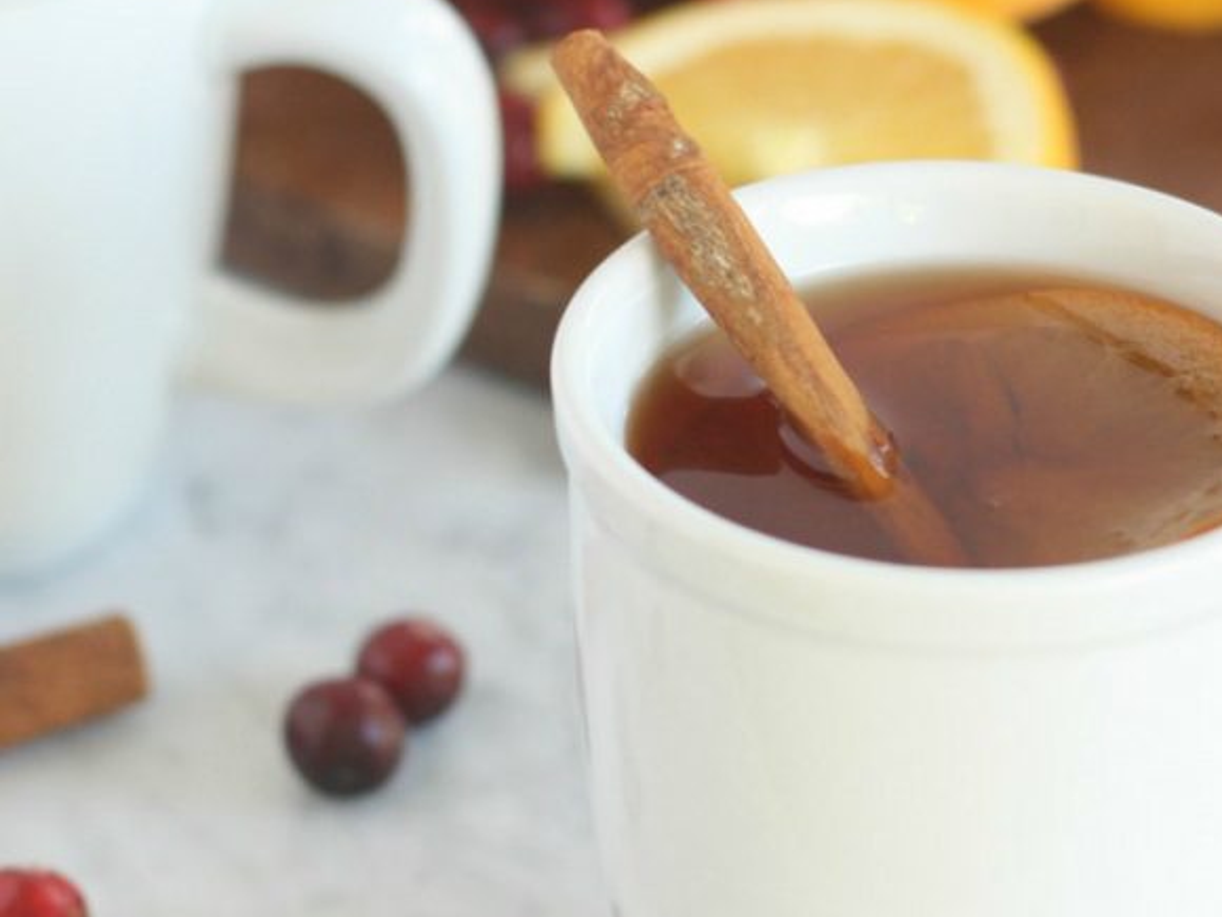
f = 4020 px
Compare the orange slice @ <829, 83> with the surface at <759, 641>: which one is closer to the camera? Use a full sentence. Between the orange slice @ <829, 83> and the surface at <759, 641>, the one that comes first in depth is the surface at <759, 641>.
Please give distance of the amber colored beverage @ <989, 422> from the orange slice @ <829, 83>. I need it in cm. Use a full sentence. The 3D distance between the amber colored beverage @ <989, 422> and the orange slice @ <829, 83> comes to 18.4 cm.
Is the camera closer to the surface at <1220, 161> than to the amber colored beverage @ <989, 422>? no
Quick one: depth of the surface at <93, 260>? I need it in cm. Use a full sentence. From the lens, the surface at <93, 260> is about 50.3 cm away.
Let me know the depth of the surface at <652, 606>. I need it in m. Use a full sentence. From the lens, the surface at <652, 606> is about 0.385 m away.
